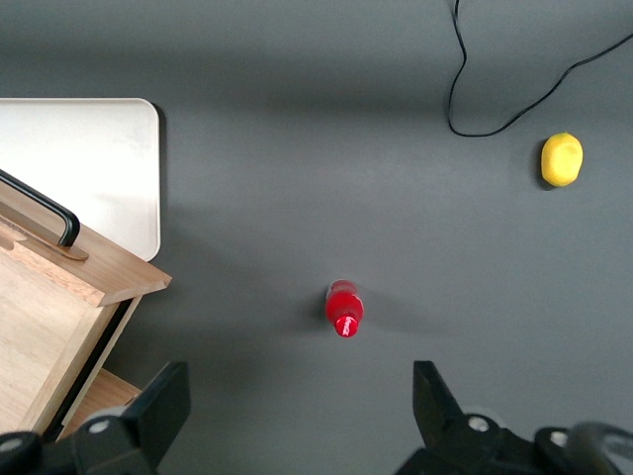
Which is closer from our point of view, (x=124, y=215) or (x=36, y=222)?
(x=36, y=222)

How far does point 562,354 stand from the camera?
2.085 feet

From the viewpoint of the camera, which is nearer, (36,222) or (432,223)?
(36,222)

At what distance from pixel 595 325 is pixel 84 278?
0.74m

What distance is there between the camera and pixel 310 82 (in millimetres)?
615

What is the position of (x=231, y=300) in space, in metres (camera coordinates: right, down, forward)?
(-0.149, 0.105, 0.636)

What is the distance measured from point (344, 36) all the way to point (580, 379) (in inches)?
27.26

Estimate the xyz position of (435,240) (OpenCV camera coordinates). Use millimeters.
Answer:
(188, 5, 627)

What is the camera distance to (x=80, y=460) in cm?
8.8

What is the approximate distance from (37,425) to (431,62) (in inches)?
27.58

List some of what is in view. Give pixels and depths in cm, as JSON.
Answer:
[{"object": "handle", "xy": [69, 227], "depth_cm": 36.6}, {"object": "yellow lemon", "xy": [562, 159], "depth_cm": 57.9}, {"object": "red bottle", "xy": [344, 309], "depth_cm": 47.3}]

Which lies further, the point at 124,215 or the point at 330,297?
the point at 124,215

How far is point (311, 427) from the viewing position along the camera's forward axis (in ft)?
2.12

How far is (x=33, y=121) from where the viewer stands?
2.045ft

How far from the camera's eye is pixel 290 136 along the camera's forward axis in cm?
62.0

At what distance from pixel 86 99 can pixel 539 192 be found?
75.8cm

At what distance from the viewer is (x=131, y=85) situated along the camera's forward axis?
618 millimetres

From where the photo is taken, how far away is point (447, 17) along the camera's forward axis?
1.993ft
